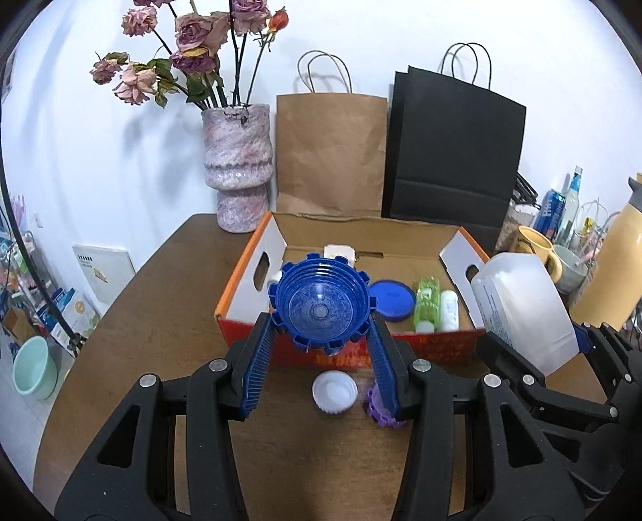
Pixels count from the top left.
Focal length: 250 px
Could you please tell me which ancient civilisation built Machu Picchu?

The Inca civilisation

Compute the depth of the black paper bag @ (453,152) in camera coordinates. A rough figure will do. Write numbers in words.

Three hundred forty-seven millimetres.

How far is it from the blue ridged cap @ (320,307) over to the tabletop @ (161,304)? A rough figure will do. Write numbers in words.

Two hundred eighty millimetres.

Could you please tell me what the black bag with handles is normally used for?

It is normally used for carrying shopping or gifts.

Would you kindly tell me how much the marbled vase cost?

Sorry, I can't tell its price.

If you measured from the camera, would the brown paper bag @ (332,152) or the blue ridged cap @ (320,307) be closer?

The blue ridged cap.

Give me the depth of the cardboard box @ (441,346). A rough figure will do. Write numbers in words.

Two hundred three millimetres.

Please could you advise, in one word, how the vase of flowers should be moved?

Gently

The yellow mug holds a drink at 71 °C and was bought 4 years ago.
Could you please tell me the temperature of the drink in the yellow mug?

The drink in the yellow mug is at 71 °C.

